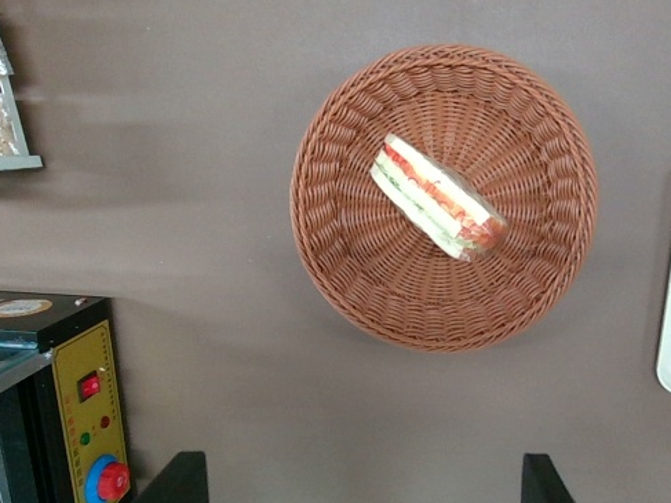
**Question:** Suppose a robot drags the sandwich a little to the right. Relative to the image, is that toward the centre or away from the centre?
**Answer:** away from the centre

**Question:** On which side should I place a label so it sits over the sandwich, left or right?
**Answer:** right

